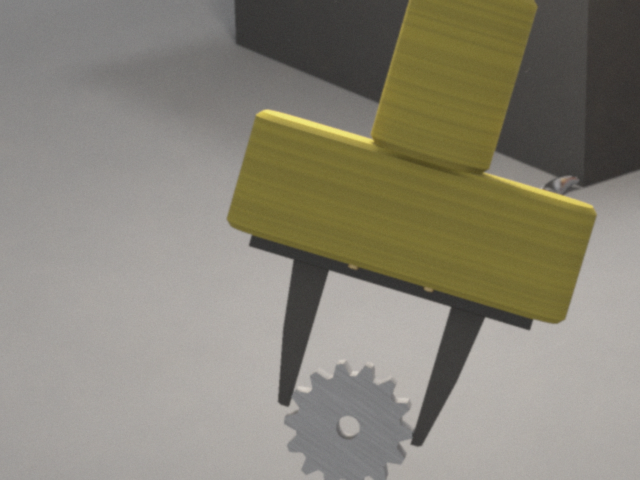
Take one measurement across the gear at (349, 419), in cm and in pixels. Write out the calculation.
Real size ≈ 5.2 cm
Edge pixels: (284, 419), (402, 419)
Size in the image = 402 − 284 = 118 px
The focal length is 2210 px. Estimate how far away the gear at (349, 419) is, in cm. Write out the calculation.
Distance from the camera = focal length × real size / size in the image = 2210 × 5.2 / 118 = 97.4 cm
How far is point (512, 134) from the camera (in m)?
1.497
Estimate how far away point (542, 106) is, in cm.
146.4
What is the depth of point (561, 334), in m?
1.248
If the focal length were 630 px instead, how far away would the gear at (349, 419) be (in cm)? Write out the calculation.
Distance from the camera = focal length × real size / size in the image = 630 × 5.2 / 118 = 27.8 cm
